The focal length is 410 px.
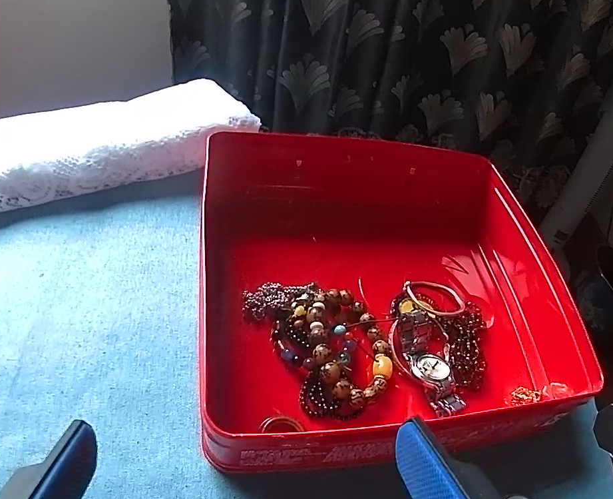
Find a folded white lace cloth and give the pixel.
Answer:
(86,149)

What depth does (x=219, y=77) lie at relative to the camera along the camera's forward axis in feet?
2.79

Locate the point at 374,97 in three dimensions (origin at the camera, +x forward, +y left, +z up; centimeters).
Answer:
(91.3, -16.7, 36.0)

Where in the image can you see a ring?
(279, 424)

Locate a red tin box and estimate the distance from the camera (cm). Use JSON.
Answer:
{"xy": [379, 176], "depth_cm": 34.4}

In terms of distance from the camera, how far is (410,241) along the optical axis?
344 millimetres

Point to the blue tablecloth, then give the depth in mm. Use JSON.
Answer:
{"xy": [46, 322], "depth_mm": 231}

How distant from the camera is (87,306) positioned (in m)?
0.25

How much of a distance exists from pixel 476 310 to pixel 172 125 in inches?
11.46

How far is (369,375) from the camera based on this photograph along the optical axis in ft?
0.82

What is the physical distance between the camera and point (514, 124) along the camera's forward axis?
102.0 cm

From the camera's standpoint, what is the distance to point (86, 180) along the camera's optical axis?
0.31 meters

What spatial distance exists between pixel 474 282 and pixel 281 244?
0.17 metres

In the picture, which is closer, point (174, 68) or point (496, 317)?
point (496, 317)

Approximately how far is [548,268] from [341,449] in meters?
0.21

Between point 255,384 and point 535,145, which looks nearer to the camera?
point 255,384

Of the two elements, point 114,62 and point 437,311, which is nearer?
point 437,311

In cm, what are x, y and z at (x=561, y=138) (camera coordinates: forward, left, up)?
(101.7, -76.5, 35.3)

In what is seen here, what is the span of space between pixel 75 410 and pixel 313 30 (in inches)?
31.39

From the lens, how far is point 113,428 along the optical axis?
0.640 ft

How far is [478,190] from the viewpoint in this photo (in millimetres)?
350

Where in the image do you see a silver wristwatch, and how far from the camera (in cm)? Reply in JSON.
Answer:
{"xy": [430, 369], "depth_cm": 24.5}
